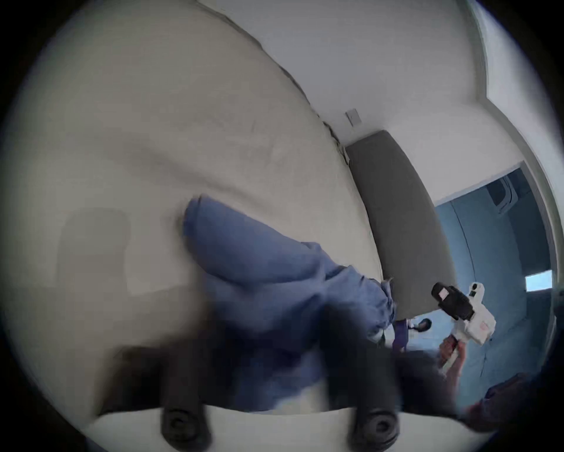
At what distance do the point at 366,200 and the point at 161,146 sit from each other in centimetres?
127.0

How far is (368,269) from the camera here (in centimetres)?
58.0

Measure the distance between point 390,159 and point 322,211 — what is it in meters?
1.189

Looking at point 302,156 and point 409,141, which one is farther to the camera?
point 409,141

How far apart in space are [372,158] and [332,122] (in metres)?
0.457

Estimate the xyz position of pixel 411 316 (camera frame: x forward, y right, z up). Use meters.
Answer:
(0.692, 0.759, -0.528)

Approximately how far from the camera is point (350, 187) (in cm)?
88.7

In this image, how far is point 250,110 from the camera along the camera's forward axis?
8.87 inches

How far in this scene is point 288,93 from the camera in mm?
530

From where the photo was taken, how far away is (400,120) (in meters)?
1.089

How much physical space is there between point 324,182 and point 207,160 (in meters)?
0.354

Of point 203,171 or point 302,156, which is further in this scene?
point 302,156

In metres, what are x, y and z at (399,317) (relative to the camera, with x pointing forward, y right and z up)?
(0.736, 0.699, -0.540)

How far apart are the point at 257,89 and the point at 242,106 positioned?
14.6 cm

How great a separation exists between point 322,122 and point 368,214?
2.544ft

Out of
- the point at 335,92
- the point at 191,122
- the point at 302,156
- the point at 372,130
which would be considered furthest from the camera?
the point at 372,130

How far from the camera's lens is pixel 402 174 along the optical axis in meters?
0.988

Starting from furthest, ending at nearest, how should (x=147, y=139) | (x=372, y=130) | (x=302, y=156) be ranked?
(x=372, y=130)
(x=302, y=156)
(x=147, y=139)

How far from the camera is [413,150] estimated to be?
1.026m

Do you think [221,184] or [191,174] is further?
[221,184]

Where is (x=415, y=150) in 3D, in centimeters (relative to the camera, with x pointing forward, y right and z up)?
(101.0, 111.2, 63.4)

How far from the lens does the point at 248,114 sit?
218mm

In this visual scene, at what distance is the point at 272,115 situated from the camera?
0.967 ft
